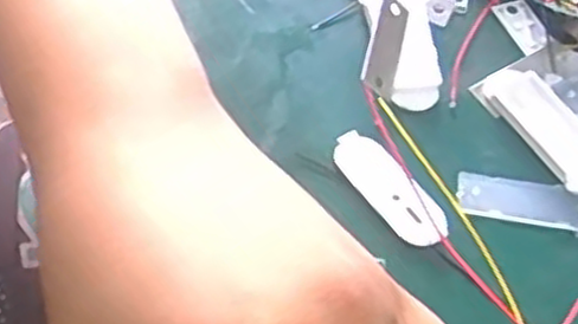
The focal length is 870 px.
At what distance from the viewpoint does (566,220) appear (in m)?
0.315

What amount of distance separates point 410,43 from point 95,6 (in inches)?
5.26

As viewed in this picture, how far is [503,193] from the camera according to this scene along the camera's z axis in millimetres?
318

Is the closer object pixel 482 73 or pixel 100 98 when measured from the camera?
pixel 100 98

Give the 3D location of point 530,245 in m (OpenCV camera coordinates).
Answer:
(0.084, 0.029, 0.313)

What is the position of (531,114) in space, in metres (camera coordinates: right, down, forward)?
(0.091, -0.018, 0.337)

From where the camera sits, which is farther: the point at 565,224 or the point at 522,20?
the point at 522,20

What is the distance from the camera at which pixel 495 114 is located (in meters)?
0.340

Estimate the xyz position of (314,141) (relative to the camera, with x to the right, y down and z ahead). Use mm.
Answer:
(9, -8, 323)

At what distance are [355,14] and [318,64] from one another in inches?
1.19

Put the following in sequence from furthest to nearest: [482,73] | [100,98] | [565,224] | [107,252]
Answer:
[482,73] > [565,224] > [100,98] > [107,252]

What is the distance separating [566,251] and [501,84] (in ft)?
0.235

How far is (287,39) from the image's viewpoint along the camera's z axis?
13.79 inches

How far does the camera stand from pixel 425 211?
0.303m

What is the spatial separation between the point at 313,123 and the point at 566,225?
0.096 meters

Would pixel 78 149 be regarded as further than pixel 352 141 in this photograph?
No

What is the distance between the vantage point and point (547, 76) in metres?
0.346

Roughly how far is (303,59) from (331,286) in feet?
0.519

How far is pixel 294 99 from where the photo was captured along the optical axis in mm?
333

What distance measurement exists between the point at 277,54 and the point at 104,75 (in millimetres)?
113

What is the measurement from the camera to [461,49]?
35.7 cm

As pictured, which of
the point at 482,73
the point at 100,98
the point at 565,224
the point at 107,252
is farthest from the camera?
the point at 482,73

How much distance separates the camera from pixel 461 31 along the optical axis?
366mm
